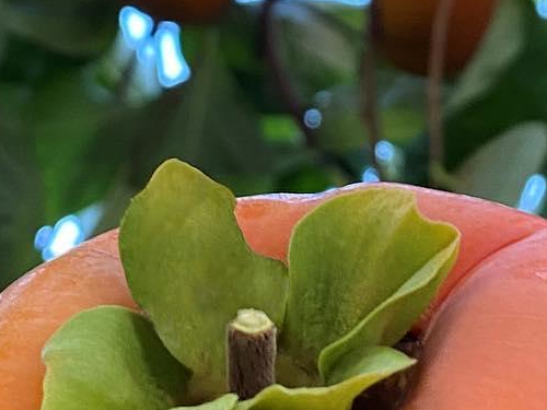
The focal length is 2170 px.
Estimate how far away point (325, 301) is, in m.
0.232
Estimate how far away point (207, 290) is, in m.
0.231
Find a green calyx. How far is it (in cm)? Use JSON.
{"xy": [243, 319], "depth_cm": 21.8}
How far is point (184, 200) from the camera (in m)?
0.229
